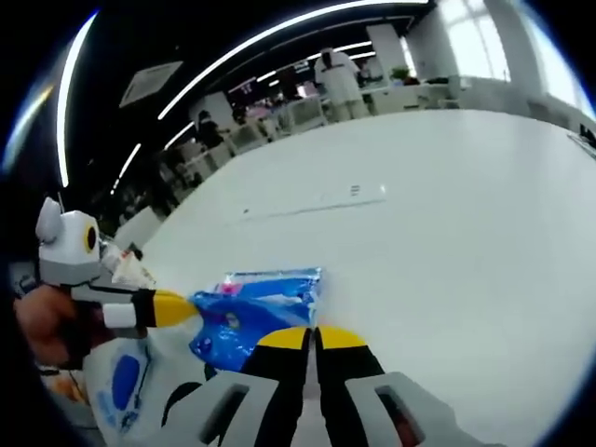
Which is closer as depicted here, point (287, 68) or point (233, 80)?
point (287, 68)

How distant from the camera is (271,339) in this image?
0.088 meters

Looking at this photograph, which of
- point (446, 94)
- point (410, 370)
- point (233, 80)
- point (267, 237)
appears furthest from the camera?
point (233, 80)

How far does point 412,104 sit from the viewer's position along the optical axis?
6.568 feet

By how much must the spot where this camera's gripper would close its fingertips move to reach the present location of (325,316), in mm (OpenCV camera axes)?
(3, 9, 18)

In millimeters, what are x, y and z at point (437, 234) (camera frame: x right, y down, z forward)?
(123, 0, 159)

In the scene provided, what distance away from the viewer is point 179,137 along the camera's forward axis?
11.754ft

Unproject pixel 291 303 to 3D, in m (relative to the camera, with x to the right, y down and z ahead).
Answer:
(-0.011, 0.050, 0.137)

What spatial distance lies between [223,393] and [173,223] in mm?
633

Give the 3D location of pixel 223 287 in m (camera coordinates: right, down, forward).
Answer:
(-0.090, 0.058, 0.194)

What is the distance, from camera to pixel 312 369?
0.370ft

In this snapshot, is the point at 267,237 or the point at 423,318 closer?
the point at 423,318

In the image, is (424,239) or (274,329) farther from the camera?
(424,239)

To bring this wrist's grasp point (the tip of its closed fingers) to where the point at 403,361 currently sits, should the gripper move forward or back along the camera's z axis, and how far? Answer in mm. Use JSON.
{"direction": "back", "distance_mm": 31}

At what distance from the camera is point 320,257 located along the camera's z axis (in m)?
0.196

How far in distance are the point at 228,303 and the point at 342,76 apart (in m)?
2.426

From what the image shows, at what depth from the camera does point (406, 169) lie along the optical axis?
0.855 ft

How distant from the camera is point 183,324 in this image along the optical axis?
0.616 feet

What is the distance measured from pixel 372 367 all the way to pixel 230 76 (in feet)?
16.402

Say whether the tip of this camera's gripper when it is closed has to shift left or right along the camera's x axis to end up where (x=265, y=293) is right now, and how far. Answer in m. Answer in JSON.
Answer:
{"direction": "left", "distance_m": 0.047}

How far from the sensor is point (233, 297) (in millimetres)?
152

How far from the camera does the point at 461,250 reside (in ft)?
0.441

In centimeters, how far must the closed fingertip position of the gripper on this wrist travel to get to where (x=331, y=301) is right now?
2.8

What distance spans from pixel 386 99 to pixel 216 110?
364.1cm

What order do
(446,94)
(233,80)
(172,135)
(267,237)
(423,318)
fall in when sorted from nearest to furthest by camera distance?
(423,318), (267,237), (446,94), (233,80), (172,135)

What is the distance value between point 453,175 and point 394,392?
10.81 inches

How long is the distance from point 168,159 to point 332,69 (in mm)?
3876
